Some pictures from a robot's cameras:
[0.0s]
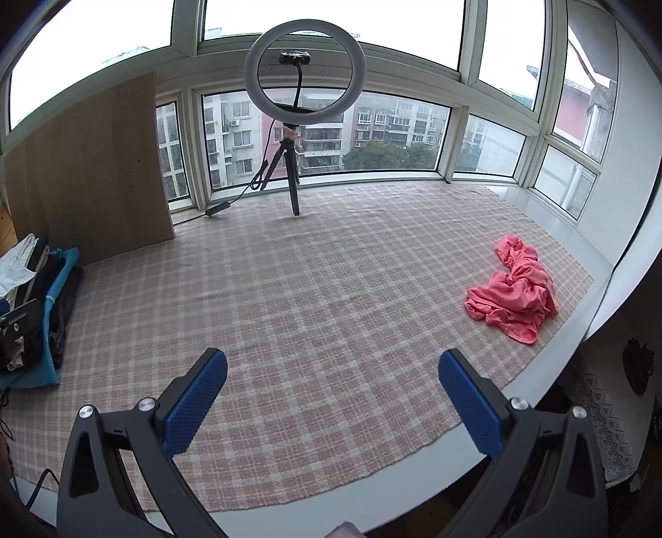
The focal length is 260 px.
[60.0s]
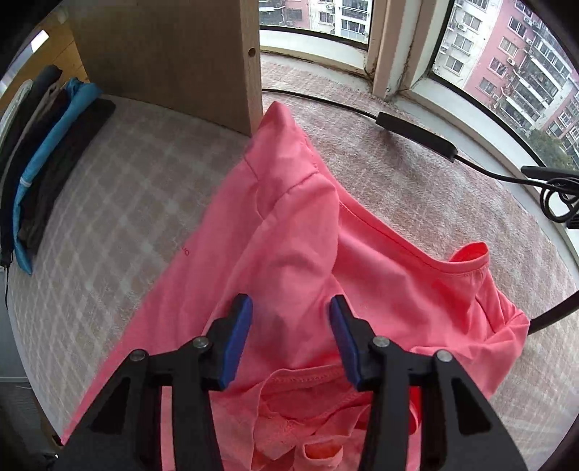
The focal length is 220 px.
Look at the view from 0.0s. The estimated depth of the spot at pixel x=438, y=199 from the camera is 0.79 metres.
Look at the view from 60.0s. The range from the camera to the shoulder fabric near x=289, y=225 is 0.11 metres.
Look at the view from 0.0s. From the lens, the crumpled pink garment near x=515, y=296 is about 0.40 metres away.
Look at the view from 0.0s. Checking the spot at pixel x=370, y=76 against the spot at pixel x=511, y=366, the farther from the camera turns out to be the spot at pixel x=370, y=76.
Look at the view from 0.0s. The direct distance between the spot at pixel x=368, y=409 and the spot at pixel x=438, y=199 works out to 0.73 metres.
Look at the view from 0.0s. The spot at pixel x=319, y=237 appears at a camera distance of 0.56 metres.
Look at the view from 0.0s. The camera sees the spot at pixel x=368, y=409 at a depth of 0.30 metres.
